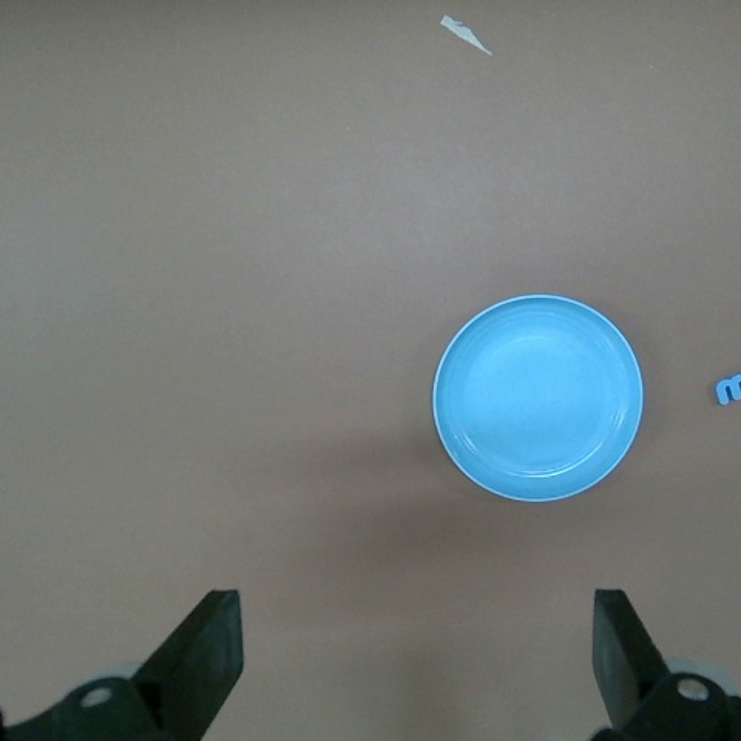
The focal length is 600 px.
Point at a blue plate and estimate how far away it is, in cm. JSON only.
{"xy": [539, 389], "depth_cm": 57.9}
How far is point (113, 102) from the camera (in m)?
0.548
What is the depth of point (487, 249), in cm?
56.8
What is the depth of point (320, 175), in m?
0.558
